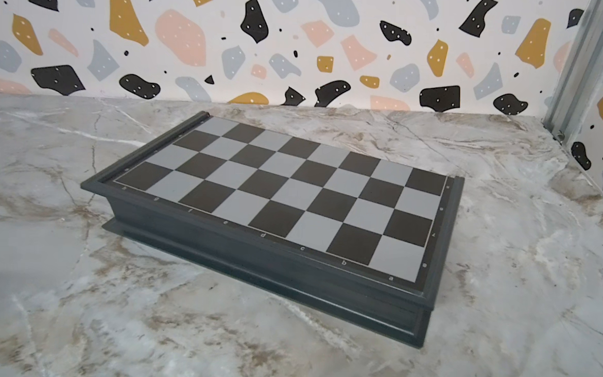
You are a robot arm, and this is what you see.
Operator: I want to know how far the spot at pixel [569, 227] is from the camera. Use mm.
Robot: 260 millimeters
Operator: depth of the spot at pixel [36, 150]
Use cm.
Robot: 39.2 centimeters
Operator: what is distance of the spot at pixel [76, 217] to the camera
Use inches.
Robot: 12.2 inches
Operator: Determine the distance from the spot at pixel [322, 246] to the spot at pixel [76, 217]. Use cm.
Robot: 21.0 centimeters
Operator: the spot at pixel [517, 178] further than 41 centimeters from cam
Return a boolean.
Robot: false
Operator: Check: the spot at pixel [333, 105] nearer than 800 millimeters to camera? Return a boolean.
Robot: true
